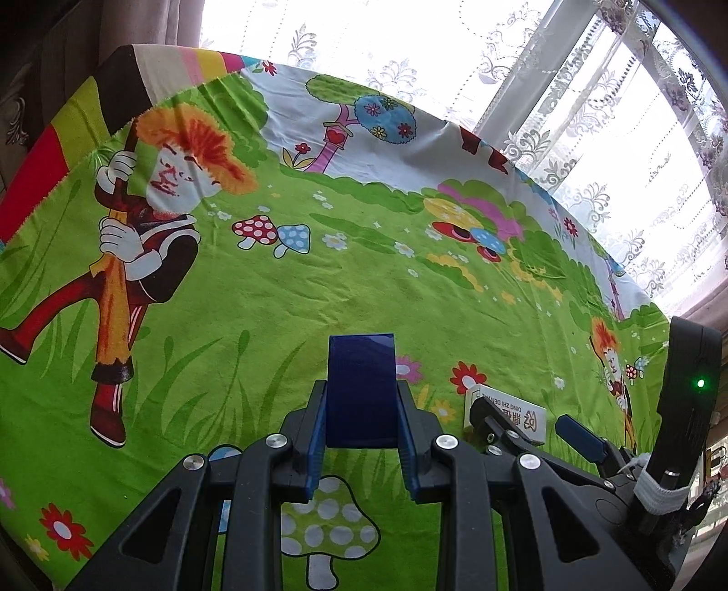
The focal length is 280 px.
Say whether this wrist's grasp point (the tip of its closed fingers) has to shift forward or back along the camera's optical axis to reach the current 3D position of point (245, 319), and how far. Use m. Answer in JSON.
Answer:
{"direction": "forward", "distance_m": 0.030}

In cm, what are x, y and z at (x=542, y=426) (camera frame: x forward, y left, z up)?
(17.2, -14.3, -8.7)

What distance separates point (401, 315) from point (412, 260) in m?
0.062

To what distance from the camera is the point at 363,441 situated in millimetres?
105

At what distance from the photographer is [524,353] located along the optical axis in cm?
23.0

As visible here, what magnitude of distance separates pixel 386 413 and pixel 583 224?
2.060 feet

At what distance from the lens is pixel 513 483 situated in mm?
60

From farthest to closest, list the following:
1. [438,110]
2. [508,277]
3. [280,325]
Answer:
[438,110] → [508,277] → [280,325]

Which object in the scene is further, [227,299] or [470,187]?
[470,187]

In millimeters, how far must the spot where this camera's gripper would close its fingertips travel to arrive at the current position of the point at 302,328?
59

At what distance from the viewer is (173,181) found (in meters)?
0.167

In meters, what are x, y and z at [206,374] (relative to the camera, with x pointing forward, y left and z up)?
(0.136, 0.084, -0.033)

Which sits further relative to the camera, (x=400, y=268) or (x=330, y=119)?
(x=330, y=119)

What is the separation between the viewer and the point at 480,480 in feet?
0.201

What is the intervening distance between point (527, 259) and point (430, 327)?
231 mm

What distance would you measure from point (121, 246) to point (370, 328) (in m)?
0.184

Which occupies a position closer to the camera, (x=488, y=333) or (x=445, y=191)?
(x=488, y=333)

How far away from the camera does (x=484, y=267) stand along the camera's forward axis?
0.277 m

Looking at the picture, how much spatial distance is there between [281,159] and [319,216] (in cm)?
9.6

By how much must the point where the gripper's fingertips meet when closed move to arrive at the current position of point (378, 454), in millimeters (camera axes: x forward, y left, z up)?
(14, -11, -44)

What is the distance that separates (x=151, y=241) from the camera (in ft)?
0.504

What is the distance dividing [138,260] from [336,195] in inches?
7.34

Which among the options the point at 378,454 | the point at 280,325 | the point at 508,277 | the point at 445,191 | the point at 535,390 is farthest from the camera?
the point at 445,191

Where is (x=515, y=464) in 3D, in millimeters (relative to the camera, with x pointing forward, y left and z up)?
(65, -46, -44)

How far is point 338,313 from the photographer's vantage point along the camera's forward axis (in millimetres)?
185

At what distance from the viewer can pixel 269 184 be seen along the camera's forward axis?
233 mm

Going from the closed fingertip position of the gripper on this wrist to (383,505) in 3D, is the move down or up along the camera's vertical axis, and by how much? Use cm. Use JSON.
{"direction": "down", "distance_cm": 7.0}
